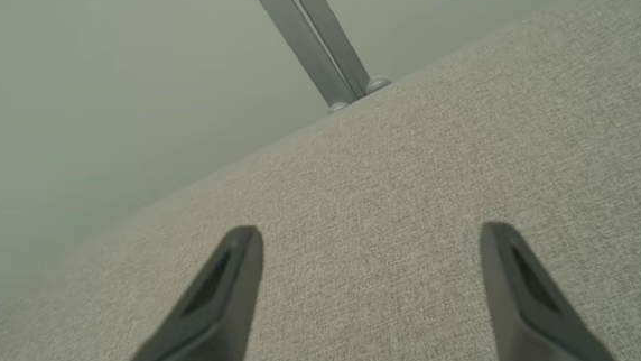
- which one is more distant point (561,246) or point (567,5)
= point (567,5)
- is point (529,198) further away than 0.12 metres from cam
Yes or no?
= Yes.
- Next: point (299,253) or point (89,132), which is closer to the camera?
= point (299,253)
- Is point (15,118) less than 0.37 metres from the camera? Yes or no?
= No.
